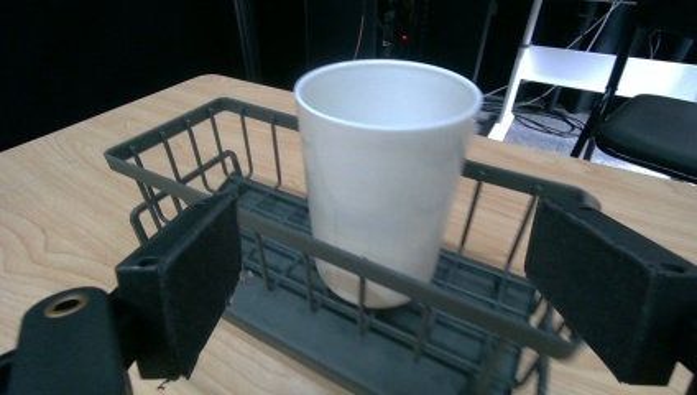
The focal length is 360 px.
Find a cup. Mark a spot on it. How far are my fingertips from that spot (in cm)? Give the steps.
Where the fingertips would meet: at (376, 218), depth ~ 11.2 cm
Cup: at (388, 176), depth ~ 12.6 cm
Ahead = object depth - fingertip depth = 12.6 - 11.2 = 1.4 cm
Right of the fingertips ~ 0.6 cm
Down from the fingertips ~ -1.4 cm
Straight-line distance = sqrt(ahead**2 + right**2 + down**2) = sqrt(1.4**2 + 0.6**2 + (-1.4)**2) = 2.1 cm
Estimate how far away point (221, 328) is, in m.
0.221
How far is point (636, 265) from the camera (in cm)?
6.2
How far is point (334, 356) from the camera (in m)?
0.191
